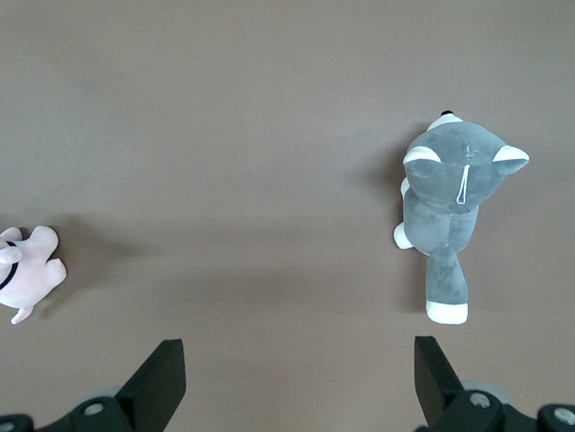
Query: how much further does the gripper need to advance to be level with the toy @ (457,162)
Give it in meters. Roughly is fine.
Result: 0.28 m
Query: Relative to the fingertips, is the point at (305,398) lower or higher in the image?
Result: lower
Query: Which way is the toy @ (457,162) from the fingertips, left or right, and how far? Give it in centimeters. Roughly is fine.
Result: right by 16 cm
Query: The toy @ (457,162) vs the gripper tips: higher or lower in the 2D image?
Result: higher
